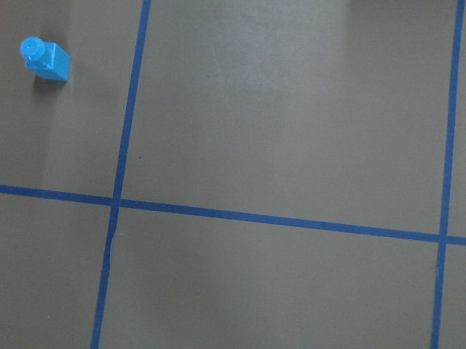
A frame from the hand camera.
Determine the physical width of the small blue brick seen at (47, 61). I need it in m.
That'd be about 0.057 m.
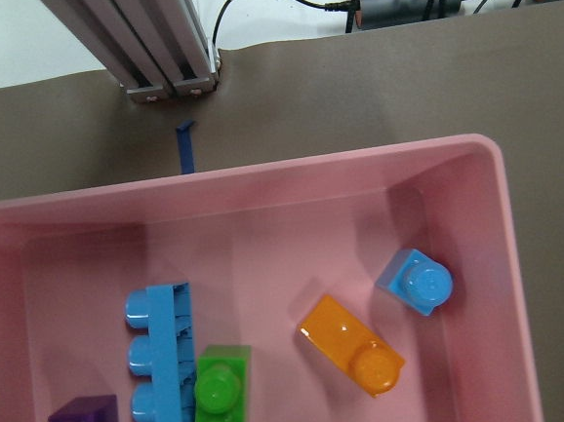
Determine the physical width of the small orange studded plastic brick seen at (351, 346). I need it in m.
That'd be about 0.031 m.
